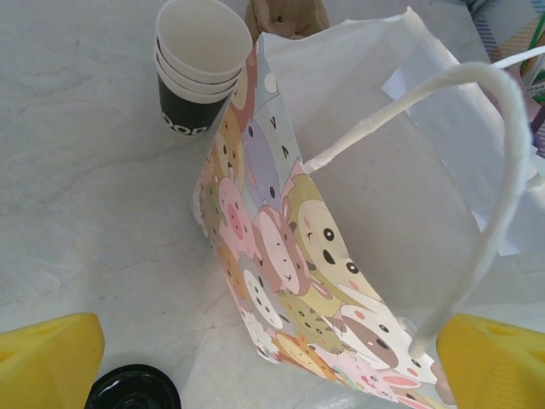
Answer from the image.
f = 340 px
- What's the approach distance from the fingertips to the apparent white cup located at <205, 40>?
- about 26.7 centimetres
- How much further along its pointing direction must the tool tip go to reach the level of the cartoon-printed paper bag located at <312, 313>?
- about 7.7 centimetres
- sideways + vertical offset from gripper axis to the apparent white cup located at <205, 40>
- left 5.6 centimetres / up 7.5 centimetres
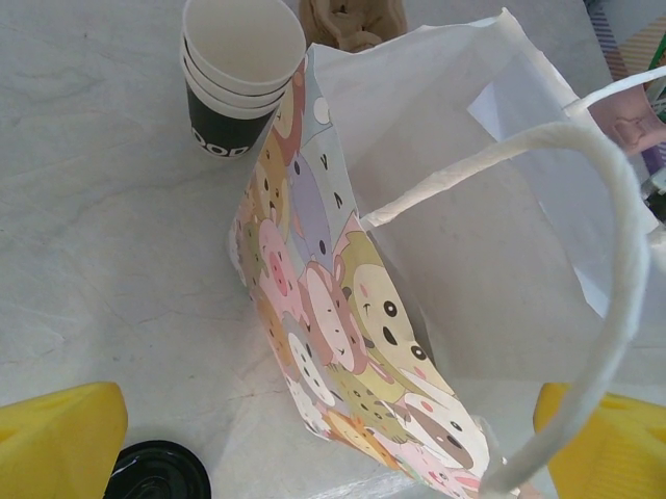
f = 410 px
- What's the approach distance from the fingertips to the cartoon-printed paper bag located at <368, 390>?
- about 7.4 centimetres
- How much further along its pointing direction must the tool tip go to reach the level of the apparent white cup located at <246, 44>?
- about 25.5 centimetres
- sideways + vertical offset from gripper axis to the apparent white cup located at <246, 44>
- left 5.7 centimetres / up 7.8 centimetres
